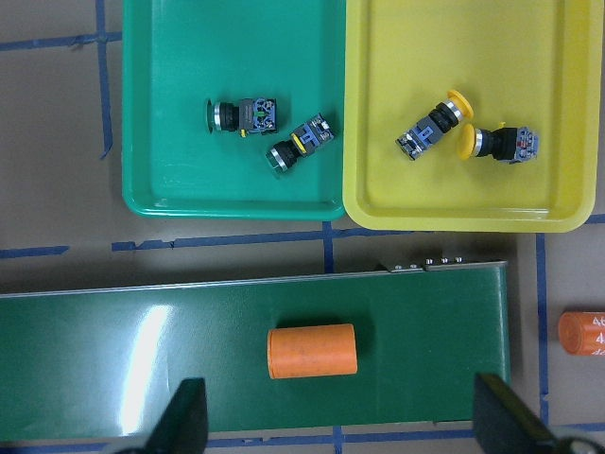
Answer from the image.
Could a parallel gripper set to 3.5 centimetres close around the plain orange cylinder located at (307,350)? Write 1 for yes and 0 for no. 0
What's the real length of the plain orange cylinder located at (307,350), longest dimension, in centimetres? 8.2
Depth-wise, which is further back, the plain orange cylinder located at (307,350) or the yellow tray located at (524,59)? yellow tray
